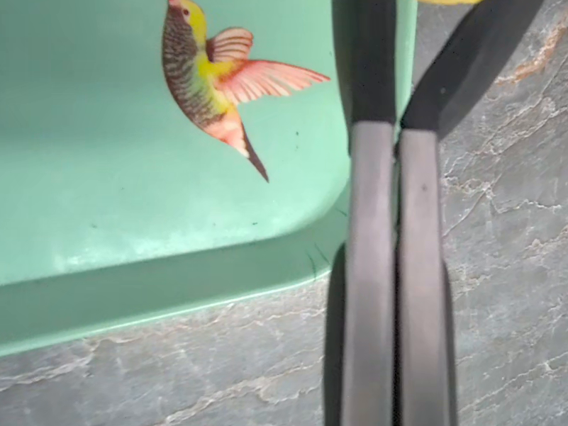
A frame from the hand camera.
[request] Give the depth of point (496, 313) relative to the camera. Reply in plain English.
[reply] I'd estimate 24.5 cm.
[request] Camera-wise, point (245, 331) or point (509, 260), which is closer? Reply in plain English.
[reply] Pretty sure it's point (245, 331).
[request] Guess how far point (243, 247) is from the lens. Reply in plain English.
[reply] Looks like 17.6 cm.
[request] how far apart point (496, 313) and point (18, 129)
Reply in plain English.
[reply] It comes to 22.3 cm.
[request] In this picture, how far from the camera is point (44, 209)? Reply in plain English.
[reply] It's 15.2 cm away.
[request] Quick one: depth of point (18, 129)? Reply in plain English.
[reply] It's roughly 14.4 cm from the lens.
